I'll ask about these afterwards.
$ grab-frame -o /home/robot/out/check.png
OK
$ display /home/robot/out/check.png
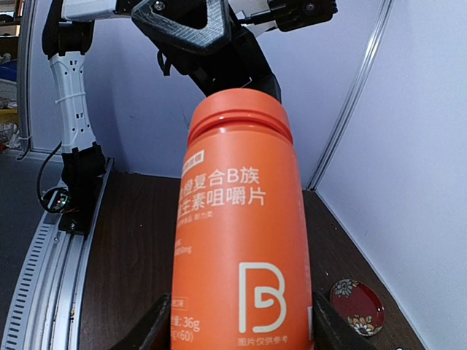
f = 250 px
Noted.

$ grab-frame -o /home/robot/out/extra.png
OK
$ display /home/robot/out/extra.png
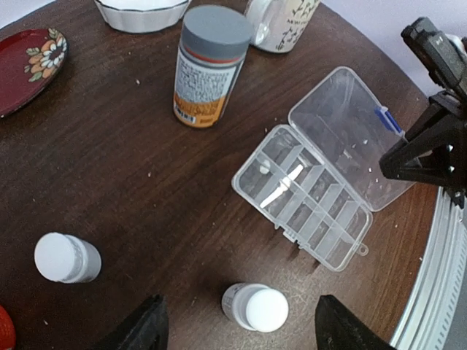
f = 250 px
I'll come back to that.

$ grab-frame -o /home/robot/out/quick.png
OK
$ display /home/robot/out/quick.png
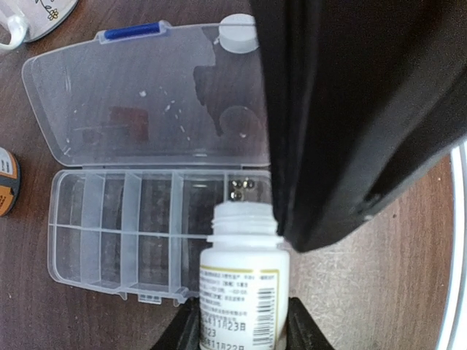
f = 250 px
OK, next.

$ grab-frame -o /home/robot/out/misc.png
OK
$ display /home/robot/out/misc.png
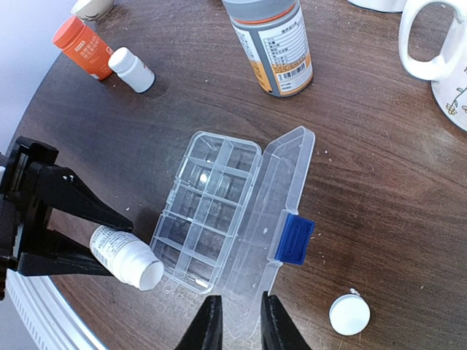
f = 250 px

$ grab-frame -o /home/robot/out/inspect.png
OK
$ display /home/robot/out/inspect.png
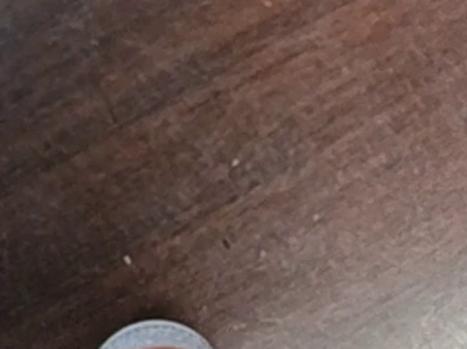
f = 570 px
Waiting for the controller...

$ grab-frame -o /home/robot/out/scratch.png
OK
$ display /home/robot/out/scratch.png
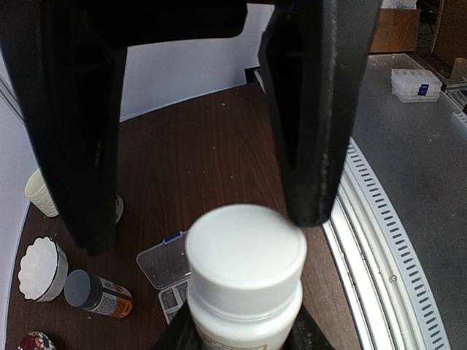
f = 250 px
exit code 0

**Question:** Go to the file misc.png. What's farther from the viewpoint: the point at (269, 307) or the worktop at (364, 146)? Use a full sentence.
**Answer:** Of the point at (269, 307) and the worktop at (364, 146), the more remote from the camera is the worktop at (364, 146).

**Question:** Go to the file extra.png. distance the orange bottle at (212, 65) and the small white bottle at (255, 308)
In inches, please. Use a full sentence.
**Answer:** The 3D distance between the orange bottle at (212, 65) and the small white bottle at (255, 308) comes to 6.4 inches.

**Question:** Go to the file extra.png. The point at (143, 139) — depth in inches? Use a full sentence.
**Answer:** The camera is separated from the point at (143, 139) by 8.6 inches.

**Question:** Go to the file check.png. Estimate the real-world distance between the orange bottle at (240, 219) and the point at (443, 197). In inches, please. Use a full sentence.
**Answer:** The estimated distance from the point at (443, 197) to the orange bottle at (240, 219) is 25.1 inches.

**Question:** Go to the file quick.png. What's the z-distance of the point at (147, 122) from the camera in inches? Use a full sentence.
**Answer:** Looking through the camera, the point at (147, 122) is about 4.5 inches away.

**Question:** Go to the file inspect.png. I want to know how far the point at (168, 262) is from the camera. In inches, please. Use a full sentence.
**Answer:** Looking through the camera, the point at (168, 262) is about 5.7 inches away.

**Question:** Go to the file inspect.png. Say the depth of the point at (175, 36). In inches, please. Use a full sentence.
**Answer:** The point at (175, 36) sits 5.8 inches from the camera.

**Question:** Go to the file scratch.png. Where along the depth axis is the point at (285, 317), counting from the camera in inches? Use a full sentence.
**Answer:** The camera sees the point at (285, 317) at a depth of 2.2 inches.

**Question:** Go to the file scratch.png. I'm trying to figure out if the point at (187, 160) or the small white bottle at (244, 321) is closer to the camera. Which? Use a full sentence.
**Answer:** Of the two, the point at (187, 160) and the small white bottle at (244, 321), the one nearest the camera is the small white bottle at (244, 321).

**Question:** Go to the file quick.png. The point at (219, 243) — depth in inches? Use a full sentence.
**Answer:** The point at (219, 243) lies at roughly 3.3 inches from the camera.

